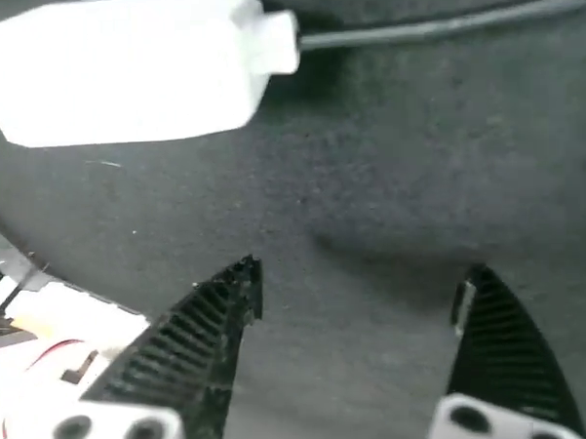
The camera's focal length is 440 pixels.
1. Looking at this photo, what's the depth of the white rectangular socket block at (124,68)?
7.9 cm
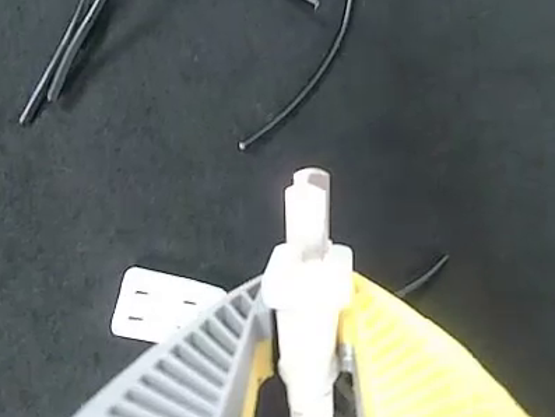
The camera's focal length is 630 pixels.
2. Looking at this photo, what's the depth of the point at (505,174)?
35.8 cm
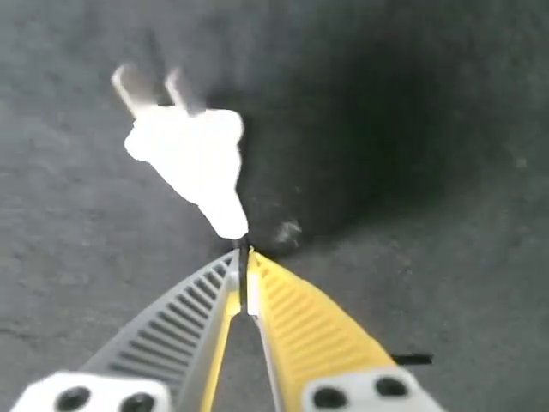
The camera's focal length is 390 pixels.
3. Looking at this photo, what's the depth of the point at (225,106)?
10.0 cm
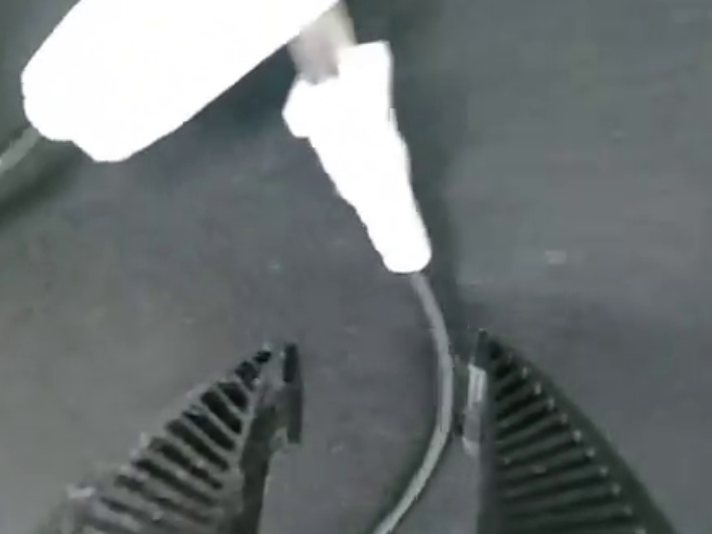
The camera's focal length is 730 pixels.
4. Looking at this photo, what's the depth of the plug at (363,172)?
13.2 cm
